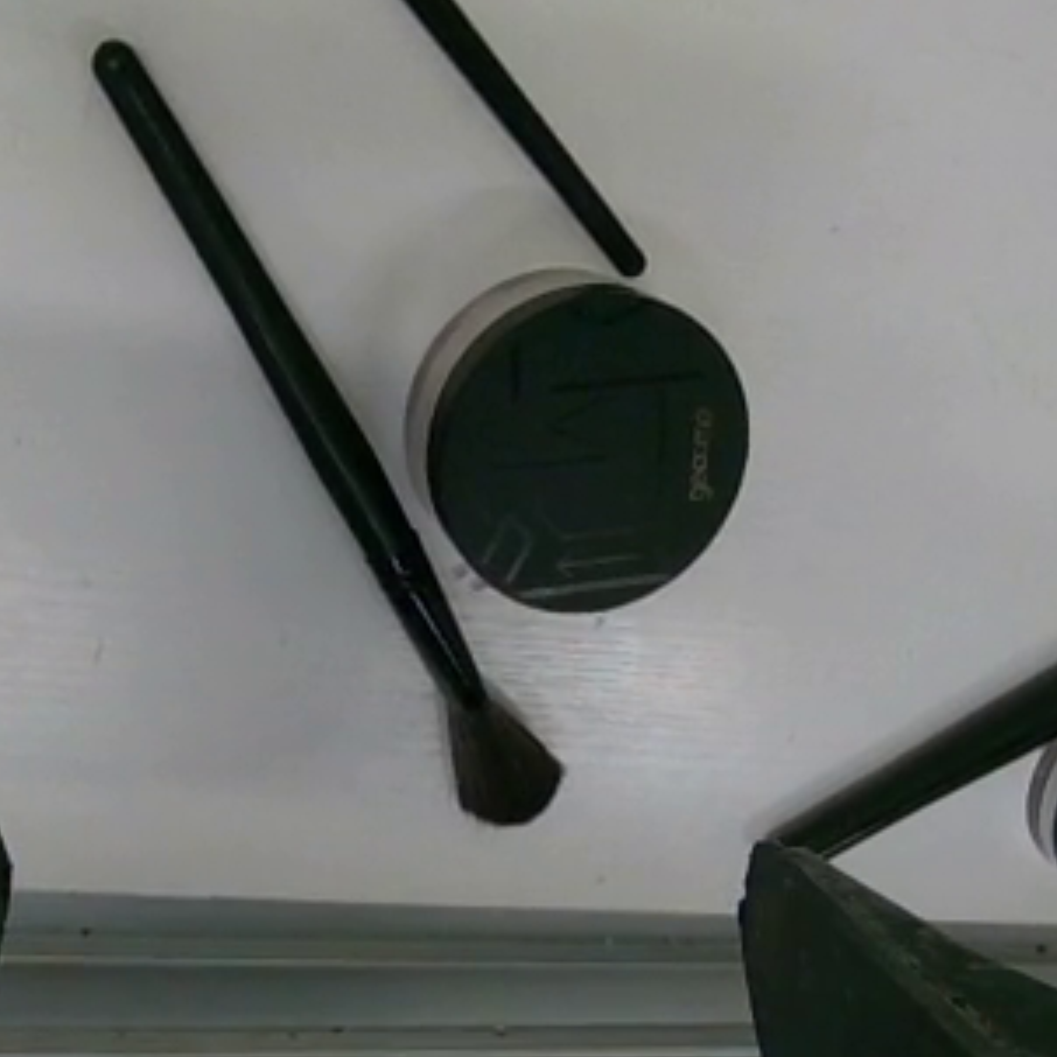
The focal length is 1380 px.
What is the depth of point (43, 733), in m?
0.283
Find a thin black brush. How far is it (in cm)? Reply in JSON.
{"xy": [509, 775], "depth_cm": 30.6}
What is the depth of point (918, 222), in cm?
28.0
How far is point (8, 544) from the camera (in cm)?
26.4
